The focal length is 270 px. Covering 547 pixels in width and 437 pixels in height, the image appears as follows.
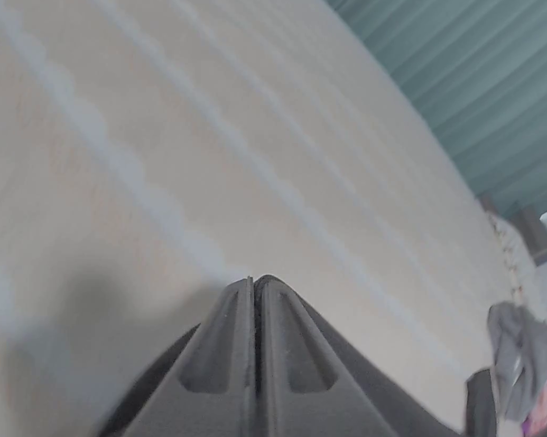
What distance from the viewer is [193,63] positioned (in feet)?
0.599

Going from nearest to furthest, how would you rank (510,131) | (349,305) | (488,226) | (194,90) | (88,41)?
(88,41)
(194,90)
(349,305)
(488,226)
(510,131)

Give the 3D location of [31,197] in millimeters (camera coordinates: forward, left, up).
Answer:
(90, 98, 3)

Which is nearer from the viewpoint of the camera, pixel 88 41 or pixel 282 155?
pixel 88 41

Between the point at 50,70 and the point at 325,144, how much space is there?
24.4cm

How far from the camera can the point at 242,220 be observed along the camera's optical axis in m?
0.164

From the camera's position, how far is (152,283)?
117mm

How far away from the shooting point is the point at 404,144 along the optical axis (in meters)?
0.525

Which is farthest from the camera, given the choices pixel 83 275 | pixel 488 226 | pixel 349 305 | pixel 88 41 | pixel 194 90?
pixel 488 226

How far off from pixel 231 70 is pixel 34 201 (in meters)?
0.186

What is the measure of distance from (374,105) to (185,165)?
1.515 ft

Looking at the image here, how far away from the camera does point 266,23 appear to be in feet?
1.030

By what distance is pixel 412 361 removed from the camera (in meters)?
0.233

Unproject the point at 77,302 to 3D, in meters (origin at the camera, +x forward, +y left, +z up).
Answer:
(0.093, 0.074, -0.036)

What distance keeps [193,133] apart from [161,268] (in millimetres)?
85

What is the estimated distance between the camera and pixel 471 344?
358 mm

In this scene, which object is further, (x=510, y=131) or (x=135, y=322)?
(x=510, y=131)

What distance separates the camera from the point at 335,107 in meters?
0.339

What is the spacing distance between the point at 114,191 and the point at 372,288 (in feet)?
0.677

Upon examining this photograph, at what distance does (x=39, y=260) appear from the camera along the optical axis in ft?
0.286

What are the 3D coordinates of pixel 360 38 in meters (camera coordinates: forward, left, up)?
(1.115, -0.441, 0.853)

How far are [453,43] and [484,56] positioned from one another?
17.3 centimetres
